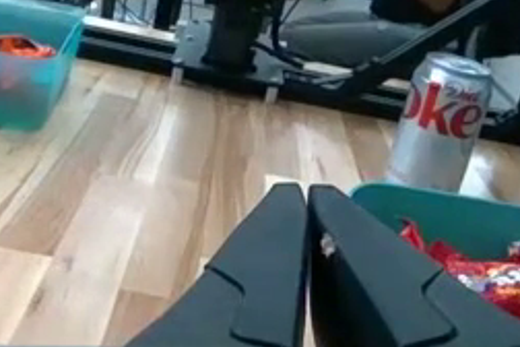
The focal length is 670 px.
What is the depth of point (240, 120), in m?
0.681
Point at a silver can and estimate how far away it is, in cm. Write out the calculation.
Position in the image: (444, 110)
Opposite edges: (402, 112), (477, 134)
Apparent size = sqrt((477 - 402)^2 + (134 - 112)^2) = 78 px
Actual size: about 6.4 cm
Depth = focal length * actual size / apparent size = 670 * 6.4 / 78 = 55.0 cm
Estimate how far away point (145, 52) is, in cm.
77.1
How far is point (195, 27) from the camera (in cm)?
85.4
